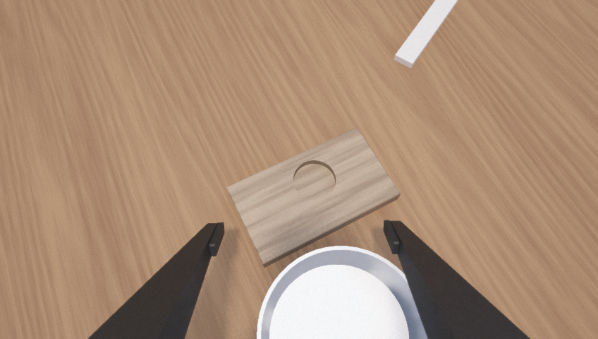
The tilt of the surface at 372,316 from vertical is 90 degrees.
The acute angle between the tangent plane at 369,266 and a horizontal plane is 83 degrees.
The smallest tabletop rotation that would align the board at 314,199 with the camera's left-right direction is 27 degrees.
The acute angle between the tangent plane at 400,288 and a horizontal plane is 84 degrees.
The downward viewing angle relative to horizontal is 66 degrees.
